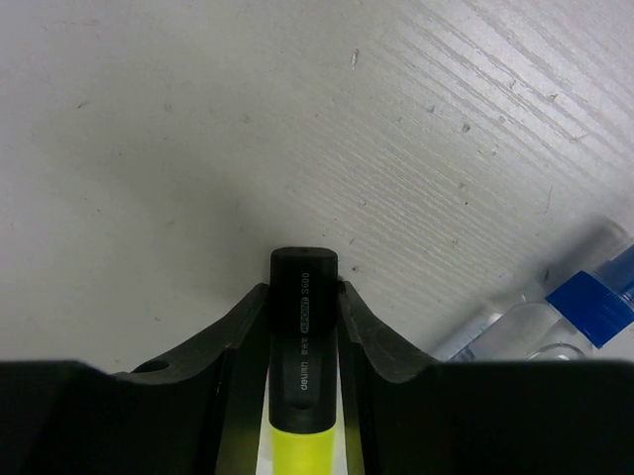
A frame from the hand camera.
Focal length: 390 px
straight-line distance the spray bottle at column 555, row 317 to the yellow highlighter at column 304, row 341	8.8 cm
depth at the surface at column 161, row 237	14.6 cm
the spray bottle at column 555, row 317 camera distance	13.4 cm
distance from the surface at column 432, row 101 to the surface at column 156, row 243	11.1 cm
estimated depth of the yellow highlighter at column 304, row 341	14.1 cm
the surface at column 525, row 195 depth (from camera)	13.7 cm
